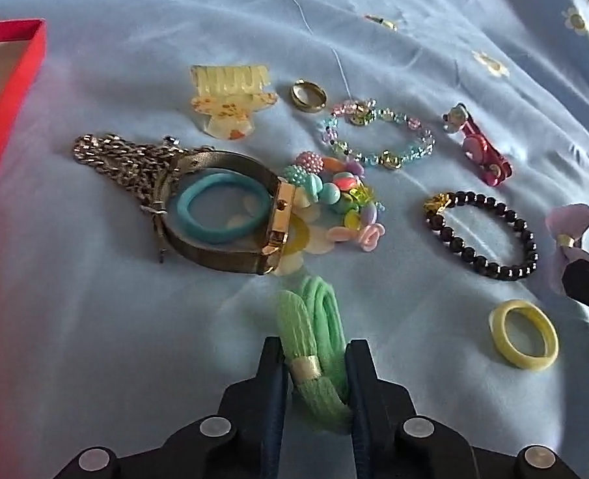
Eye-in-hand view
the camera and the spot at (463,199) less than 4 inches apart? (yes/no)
No.

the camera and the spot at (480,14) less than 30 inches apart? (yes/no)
Yes.

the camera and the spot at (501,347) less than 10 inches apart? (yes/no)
Yes.

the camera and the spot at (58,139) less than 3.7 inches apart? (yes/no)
No.

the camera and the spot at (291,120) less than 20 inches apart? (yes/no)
Yes.

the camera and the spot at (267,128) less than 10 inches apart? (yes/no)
Yes.

